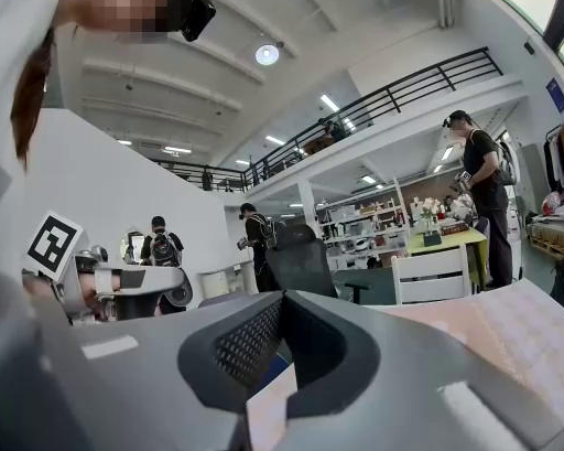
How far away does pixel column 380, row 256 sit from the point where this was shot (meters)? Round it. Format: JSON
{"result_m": 3.52}
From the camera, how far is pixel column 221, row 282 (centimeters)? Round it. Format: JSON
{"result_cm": 259}
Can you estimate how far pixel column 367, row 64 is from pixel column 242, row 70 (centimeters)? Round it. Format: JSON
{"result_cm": 360}
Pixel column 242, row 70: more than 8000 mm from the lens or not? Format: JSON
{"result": false}
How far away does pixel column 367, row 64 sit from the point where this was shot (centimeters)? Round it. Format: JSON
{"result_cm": 270}
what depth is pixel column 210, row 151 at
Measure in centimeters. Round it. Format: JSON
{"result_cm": 738}
